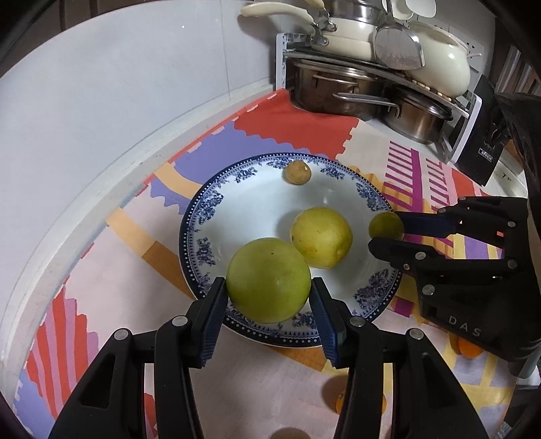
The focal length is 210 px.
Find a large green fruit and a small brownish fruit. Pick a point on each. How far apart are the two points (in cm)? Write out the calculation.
Large green fruit: pixel (268, 280), depth: about 8.9 cm
Small brownish fruit: pixel (297, 172), depth: about 22.2 cm
Gap in the image plane: about 9.1 cm
Depth gap = 22.2 - 8.9 = 13.3 cm
Straight-line distance = sqrt(gap in the image plane^2 + depth gap^2) = sqrt(9.1^2 + 13.3^2) = 16.1 cm
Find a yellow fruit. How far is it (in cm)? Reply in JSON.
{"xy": [321, 238], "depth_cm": 14.6}
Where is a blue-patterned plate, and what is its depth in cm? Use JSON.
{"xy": [216, 203], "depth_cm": 21.2}
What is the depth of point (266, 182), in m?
0.234
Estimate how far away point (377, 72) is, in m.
0.243
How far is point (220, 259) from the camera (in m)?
0.176
